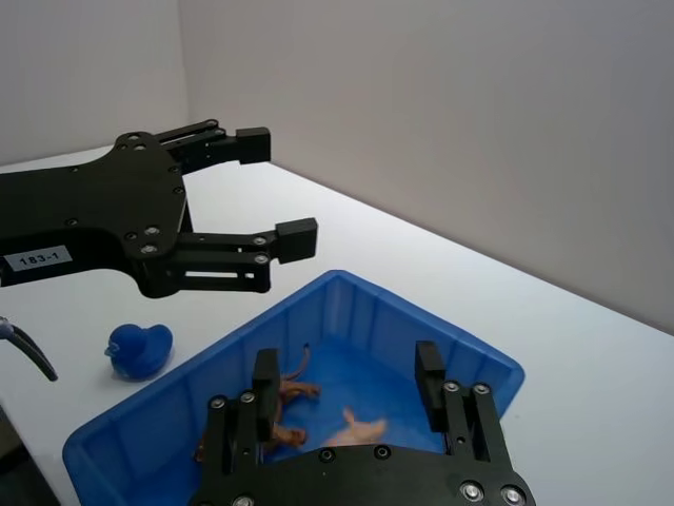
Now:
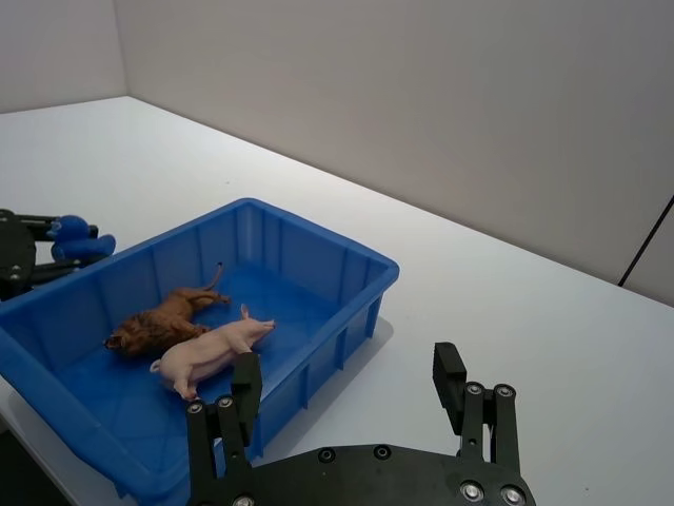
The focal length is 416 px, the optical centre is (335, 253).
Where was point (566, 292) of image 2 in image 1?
out of view
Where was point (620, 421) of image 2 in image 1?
out of view
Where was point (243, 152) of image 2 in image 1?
[312, 195]
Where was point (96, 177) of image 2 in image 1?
hidden
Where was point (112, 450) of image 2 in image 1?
out of view
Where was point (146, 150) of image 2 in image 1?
[213, 193]
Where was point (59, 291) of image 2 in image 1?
[148, 401]
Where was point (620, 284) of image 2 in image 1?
out of view
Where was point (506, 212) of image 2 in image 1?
[614, 277]
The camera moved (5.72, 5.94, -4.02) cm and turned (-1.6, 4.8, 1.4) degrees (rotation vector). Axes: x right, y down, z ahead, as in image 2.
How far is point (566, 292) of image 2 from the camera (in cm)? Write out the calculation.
Same point in image 1: out of view, so can't triangulate
Depth by eye ≈ 45.6 cm
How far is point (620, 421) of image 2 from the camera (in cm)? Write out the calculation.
Same point in image 1: out of view, so can't triangulate
Depth by eye ≈ 32.4 cm
